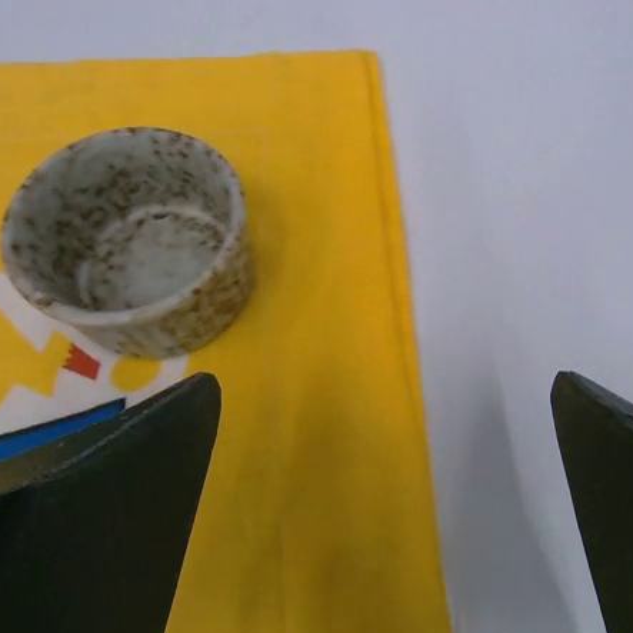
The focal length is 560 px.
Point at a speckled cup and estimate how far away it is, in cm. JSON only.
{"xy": [125, 240], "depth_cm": 20.5}
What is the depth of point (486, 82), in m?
0.259
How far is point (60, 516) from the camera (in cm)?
7.8
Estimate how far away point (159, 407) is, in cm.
11.8
